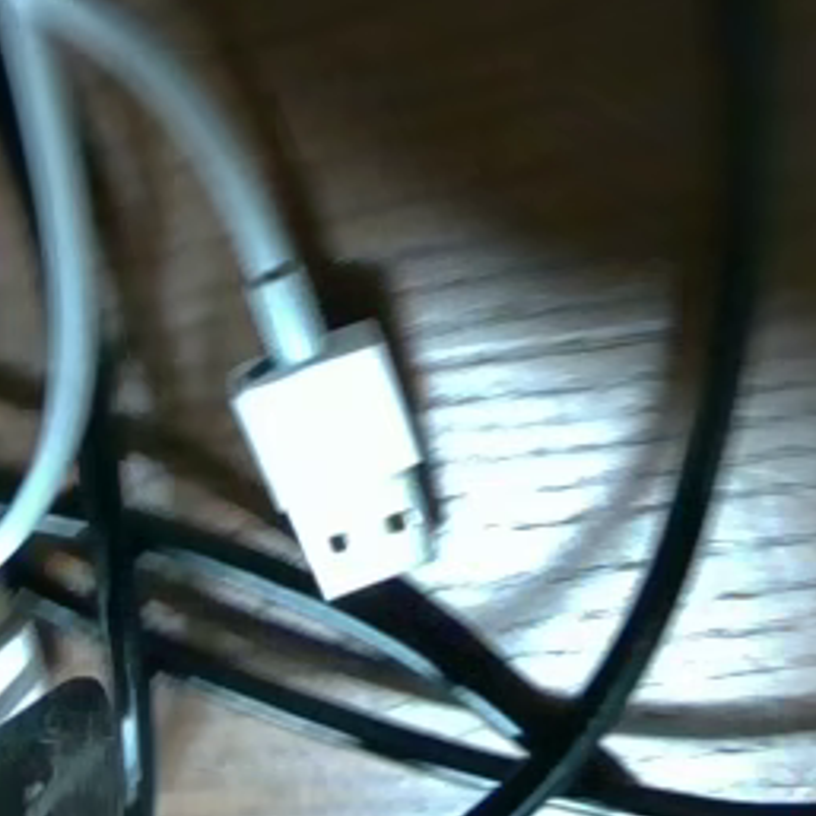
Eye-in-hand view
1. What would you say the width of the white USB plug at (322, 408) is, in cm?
1.5cm
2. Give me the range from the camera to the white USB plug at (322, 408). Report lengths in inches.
3.9in
